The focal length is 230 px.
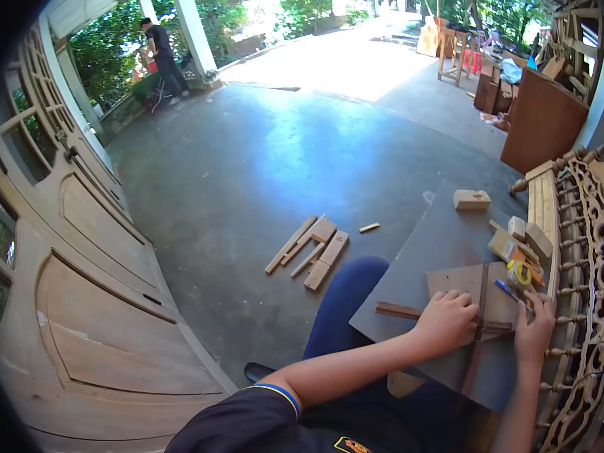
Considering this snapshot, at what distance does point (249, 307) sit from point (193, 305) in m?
0.292

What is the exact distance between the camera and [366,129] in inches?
61.13

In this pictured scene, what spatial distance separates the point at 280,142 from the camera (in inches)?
62.21

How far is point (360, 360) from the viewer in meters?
0.288

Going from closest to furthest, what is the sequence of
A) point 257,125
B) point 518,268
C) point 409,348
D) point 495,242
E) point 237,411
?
1. point 237,411
2. point 409,348
3. point 518,268
4. point 495,242
5. point 257,125

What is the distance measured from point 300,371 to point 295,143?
1.462 metres

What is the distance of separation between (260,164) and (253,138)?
1.165 ft

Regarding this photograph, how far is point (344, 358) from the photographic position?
0.297 meters

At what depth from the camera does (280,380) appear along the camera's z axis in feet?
0.969

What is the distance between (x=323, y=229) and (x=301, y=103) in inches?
59.29

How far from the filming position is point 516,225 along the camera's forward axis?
1.261 feet

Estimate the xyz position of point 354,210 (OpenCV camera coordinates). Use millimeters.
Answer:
(260, -79, 1132)

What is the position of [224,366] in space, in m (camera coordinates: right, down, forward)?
(-0.328, 0.564, 0.785)

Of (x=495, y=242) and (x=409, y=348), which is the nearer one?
(x=409, y=348)

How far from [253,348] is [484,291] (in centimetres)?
83.8

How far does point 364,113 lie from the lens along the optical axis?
5.709 feet

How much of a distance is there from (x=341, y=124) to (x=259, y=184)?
809mm

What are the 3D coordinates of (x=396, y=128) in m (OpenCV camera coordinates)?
(0.704, -0.752, 1.550)

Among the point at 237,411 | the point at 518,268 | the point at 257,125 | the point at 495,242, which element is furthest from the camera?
the point at 257,125

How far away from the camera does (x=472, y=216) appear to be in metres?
0.461

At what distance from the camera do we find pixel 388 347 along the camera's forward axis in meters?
0.289
